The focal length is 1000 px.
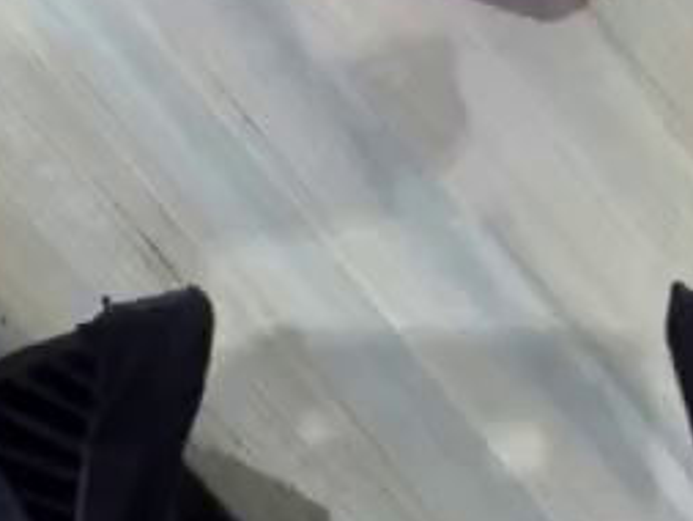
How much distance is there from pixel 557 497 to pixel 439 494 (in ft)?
0.164

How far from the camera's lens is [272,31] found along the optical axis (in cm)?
40.8

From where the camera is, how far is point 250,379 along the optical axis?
0.411 meters

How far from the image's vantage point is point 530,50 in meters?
0.412

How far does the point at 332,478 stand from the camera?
41.3 cm

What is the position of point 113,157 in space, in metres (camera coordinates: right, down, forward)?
(-0.092, -0.041, 0.407)

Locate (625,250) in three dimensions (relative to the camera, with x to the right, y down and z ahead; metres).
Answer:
(0.118, -0.004, 0.415)

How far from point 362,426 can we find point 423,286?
6.2 centimetres

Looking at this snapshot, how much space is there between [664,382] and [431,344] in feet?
0.332

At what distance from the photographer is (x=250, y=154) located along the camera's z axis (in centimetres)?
40.9

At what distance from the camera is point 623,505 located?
0.417m

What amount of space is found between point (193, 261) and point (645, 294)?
188 millimetres

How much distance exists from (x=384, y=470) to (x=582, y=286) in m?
0.112

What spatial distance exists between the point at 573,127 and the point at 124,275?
7.60 inches

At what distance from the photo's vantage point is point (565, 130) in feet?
1.354

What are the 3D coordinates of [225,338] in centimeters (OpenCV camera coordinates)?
(-4.8, 3.1, 41.0)

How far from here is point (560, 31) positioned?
41.2cm

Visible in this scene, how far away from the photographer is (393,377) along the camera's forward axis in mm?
413
